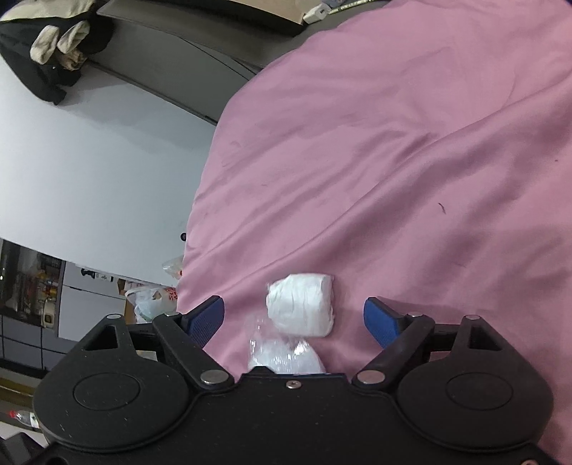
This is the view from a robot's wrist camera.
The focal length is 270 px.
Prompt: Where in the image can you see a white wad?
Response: (300,304)

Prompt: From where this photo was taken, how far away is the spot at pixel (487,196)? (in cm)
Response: Approx. 11 centimetres.

